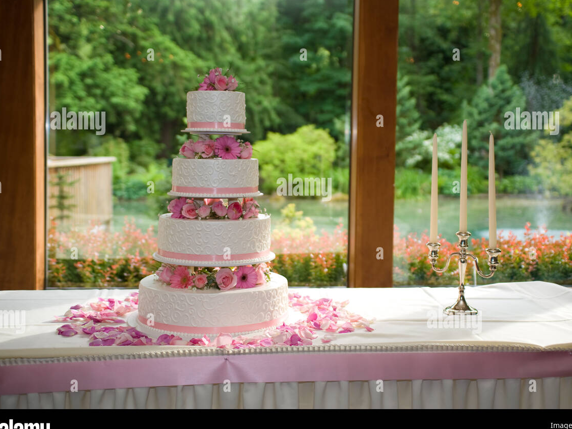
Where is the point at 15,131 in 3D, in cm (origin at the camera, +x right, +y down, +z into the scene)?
(-186, -57, 401)

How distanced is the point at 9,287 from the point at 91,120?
1.31 metres

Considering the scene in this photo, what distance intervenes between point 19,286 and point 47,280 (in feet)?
0.70

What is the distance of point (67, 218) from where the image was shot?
4303 millimetres

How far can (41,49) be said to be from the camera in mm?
4110

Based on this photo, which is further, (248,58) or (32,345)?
(248,58)

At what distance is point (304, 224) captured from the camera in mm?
4404

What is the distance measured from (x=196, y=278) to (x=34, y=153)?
2.38 meters

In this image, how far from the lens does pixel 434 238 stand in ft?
7.70

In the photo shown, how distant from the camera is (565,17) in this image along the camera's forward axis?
171 inches

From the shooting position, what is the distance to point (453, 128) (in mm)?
4415

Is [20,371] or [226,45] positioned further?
[226,45]

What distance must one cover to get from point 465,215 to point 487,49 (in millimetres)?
2601

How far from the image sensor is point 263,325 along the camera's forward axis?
225 centimetres

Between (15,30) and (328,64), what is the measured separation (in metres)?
2.21

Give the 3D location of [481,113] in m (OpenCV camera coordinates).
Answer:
(1.52, -0.78, 4.40)

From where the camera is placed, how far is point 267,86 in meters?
4.38

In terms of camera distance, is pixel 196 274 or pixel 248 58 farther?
pixel 248 58

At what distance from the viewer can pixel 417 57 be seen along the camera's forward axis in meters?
4.36

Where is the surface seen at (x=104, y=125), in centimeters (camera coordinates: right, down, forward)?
(-134, -66, 428)
